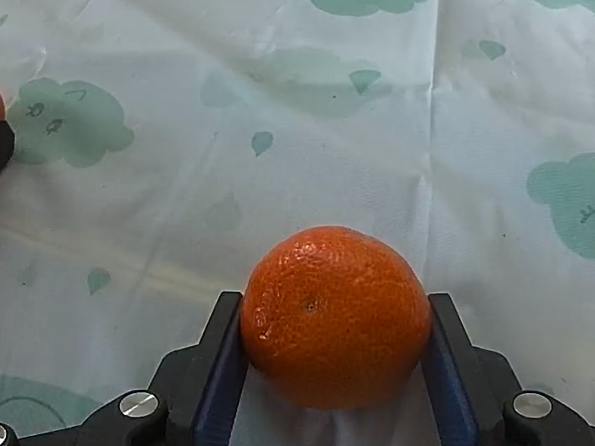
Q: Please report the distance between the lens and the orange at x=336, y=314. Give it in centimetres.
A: ~10 cm.
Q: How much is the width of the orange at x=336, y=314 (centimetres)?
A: ~4 cm.
